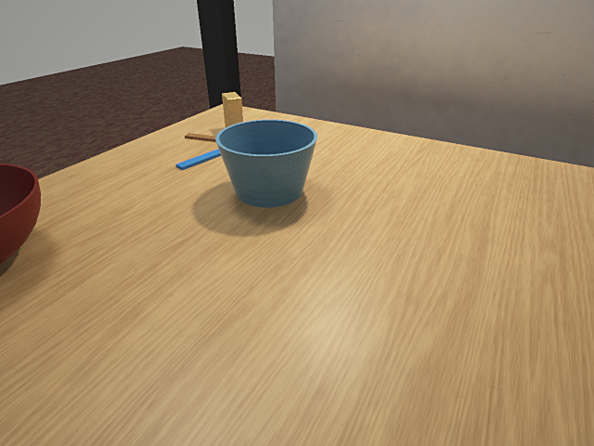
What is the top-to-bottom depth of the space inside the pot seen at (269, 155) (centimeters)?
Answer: roughly 7 centimeters
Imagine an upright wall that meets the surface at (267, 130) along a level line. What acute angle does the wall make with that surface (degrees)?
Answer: roughly 13 deg
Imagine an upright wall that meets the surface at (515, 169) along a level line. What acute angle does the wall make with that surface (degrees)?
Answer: roughly 90 deg
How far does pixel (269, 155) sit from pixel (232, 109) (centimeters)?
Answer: roughly 27 centimeters
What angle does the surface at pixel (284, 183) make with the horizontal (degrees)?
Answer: roughly 76 deg
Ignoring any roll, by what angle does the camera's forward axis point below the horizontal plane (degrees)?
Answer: roughly 33 deg
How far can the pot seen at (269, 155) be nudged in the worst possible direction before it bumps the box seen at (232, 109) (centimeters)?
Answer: roughly 15 centimeters
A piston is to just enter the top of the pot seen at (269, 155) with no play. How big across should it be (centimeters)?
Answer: roughly 11 centimeters
